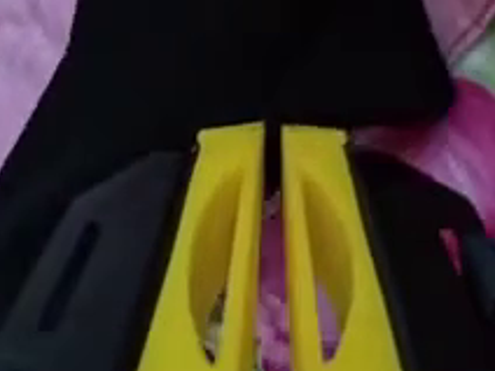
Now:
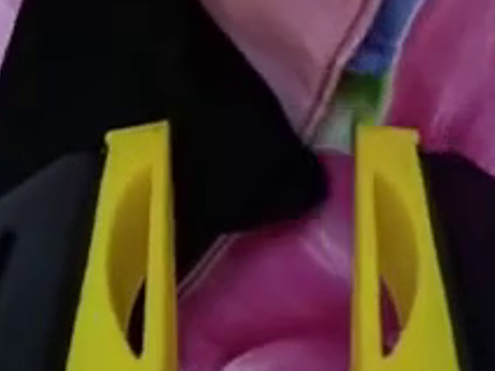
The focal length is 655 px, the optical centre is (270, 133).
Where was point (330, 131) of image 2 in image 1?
[471, 57]
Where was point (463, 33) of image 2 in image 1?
out of view
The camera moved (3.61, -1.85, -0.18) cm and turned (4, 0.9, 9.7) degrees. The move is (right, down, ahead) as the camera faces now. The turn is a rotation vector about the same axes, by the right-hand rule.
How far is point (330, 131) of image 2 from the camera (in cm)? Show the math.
Match in image 1: (471, 57)
Lens distortion: too large to triangulate
Estimated depth ≈ 17.5 cm
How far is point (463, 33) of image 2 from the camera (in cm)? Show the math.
Match in image 1: out of view, so can't triangulate
Estimated depth ≈ 14.6 cm
